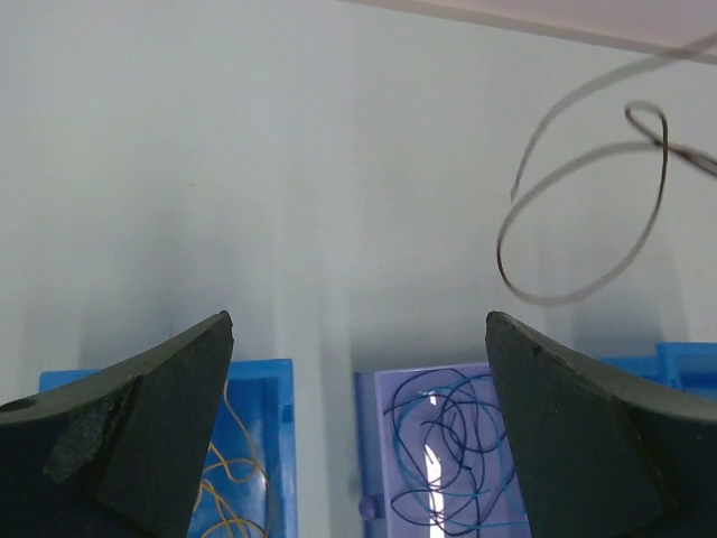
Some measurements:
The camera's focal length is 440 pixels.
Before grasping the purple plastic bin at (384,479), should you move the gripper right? yes
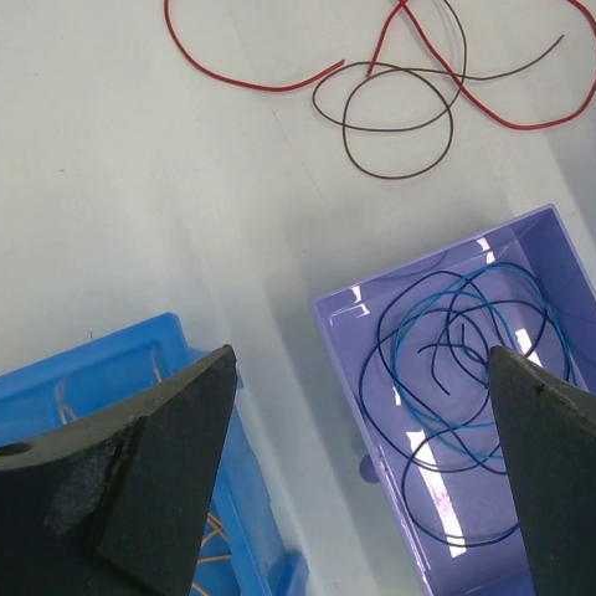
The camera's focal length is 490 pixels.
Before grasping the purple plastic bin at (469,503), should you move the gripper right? yes
